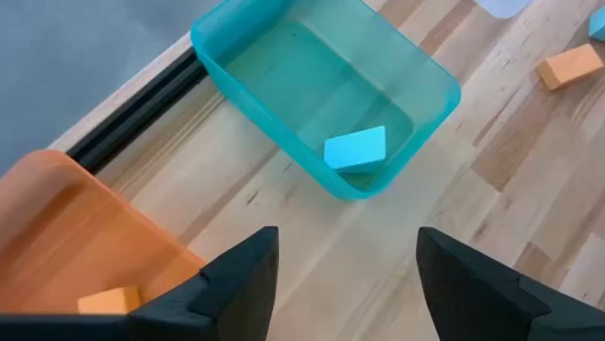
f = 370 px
1. How long would a straight line from the spot at pixel (238,211) to the orange block at (109,301) be?
10.9 centimeters.
2. the camera and the orange bin at (36,241) less than 40 centimeters apart?
Yes.
3. What distance separates the spot at pixel (173,89) from the camera?
31.0 centimeters.
4. I want to know how far the spot at pixel (514,135) is from the camera.
34.3 centimeters.
5. between the orange block at (109,301) and the teal bin at (324,83) which is further from camera
The teal bin.
6. Checking: how far is the spot at pixel (66,143) from my camera right now?
29.6 centimeters.
